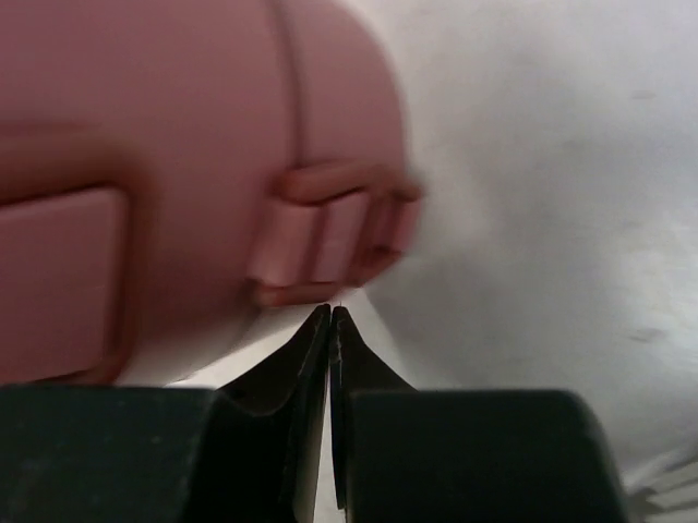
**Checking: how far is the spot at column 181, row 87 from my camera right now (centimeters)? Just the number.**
6.5

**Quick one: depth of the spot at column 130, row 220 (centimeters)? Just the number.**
6.3

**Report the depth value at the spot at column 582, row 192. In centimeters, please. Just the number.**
12.7

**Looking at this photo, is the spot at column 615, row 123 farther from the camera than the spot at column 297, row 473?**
yes

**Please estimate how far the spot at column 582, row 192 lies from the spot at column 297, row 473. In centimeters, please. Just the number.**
11.5

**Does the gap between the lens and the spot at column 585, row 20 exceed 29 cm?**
no

